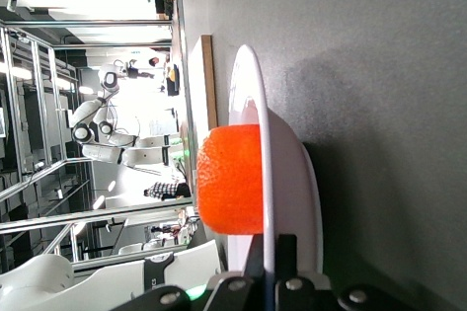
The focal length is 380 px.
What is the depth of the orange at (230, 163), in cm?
19.2
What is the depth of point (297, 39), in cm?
22.2
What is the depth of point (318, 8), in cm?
19.0
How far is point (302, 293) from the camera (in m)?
0.113
